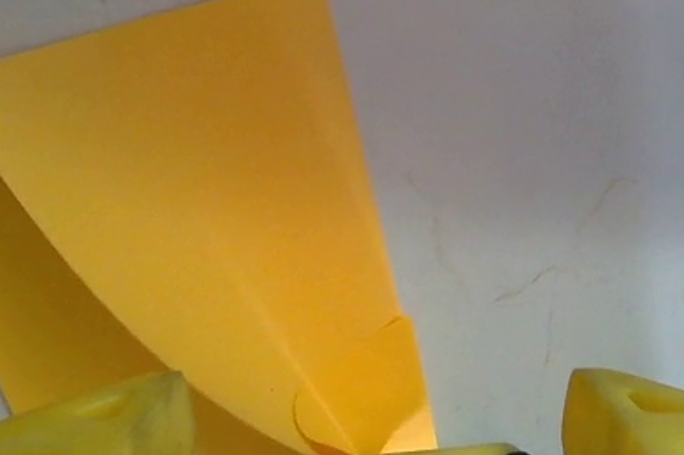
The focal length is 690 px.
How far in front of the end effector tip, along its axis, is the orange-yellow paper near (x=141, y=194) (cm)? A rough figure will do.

I'd say 6 centimetres.

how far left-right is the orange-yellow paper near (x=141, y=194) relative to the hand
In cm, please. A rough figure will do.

Best guess: 5 centimetres to the left.

